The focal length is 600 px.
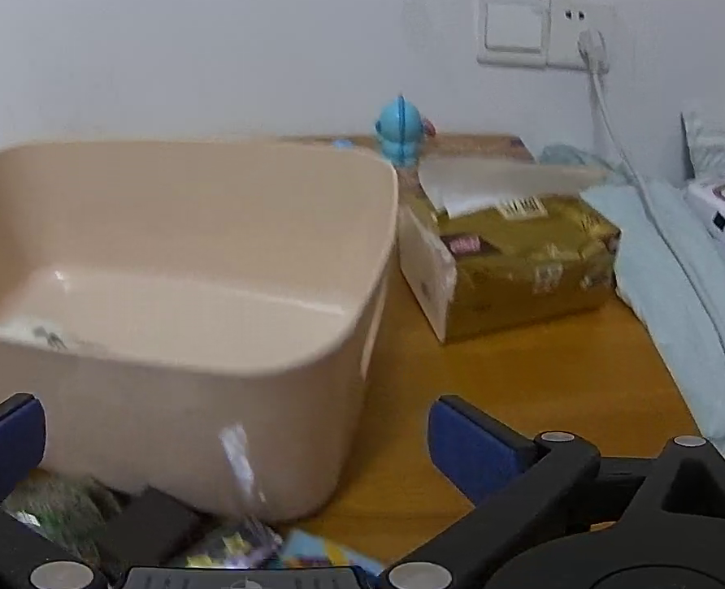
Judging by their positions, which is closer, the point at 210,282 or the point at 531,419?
the point at 531,419

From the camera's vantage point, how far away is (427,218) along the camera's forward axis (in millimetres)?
397

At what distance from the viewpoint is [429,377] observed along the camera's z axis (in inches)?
14.54

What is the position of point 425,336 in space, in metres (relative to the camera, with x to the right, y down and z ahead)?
(0.042, 0.028, 0.398)

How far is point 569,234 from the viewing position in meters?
0.384

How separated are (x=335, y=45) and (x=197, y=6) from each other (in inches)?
6.13

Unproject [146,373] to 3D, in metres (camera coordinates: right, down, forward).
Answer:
(-0.076, 0.029, 0.205)

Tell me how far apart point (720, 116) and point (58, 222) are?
0.795 meters

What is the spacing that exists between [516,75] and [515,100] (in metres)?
0.030

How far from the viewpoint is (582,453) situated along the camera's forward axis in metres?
0.092

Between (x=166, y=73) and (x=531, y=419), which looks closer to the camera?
(x=531, y=419)

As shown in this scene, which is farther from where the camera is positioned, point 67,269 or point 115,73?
point 115,73

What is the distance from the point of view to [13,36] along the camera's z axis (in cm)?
57.1

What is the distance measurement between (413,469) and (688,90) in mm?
641

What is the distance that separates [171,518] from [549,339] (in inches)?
10.46

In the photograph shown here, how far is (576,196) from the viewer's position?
0.406 m

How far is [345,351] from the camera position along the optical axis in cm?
22.4

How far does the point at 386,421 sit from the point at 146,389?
16.2 centimetres

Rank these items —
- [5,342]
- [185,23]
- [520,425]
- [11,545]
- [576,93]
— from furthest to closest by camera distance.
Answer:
[576,93], [185,23], [520,425], [5,342], [11,545]

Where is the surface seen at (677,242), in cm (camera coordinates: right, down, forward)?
(26.8, -3.9, 46.3)

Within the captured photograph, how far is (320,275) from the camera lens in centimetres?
40.5

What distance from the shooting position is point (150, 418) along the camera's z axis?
0.731 ft

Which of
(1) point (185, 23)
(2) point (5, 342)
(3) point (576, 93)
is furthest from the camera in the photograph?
(3) point (576, 93)
